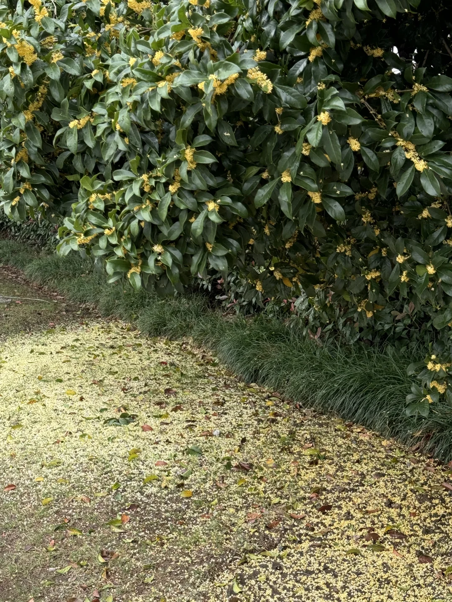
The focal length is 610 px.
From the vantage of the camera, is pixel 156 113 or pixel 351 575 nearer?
pixel 156 113

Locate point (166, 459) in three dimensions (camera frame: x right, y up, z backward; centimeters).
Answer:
(-34, -90, -343)

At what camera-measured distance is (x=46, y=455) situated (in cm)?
350

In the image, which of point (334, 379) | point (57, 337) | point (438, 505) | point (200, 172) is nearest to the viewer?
point (200, 172)

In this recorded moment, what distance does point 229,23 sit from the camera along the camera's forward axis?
1.98 meters

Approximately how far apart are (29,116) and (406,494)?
8.28 ft

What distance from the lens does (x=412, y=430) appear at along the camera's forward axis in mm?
3465

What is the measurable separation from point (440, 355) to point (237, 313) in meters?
2.62

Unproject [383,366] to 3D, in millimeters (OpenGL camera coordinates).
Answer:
(1004, -417, -3857)

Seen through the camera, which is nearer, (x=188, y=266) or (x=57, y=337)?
(x=188, y=266)

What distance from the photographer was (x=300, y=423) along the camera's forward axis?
3848 millimetres

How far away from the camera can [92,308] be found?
6.62 meters

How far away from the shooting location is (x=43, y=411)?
4.05m

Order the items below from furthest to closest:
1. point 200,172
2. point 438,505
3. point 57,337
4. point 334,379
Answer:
point 57,337 → point 334,379 → point 438,505 → point 200,172

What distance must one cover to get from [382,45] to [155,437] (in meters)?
2.51

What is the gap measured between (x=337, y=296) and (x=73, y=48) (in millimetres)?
1908

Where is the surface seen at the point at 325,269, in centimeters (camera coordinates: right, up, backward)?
(52, 17, -316)

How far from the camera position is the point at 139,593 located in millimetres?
2408

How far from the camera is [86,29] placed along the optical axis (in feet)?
8.42

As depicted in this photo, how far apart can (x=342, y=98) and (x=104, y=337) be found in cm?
416

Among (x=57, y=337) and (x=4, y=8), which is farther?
(x=57, y=337)

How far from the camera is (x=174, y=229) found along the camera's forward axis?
7.09 feet

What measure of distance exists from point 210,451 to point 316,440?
0.64 metres
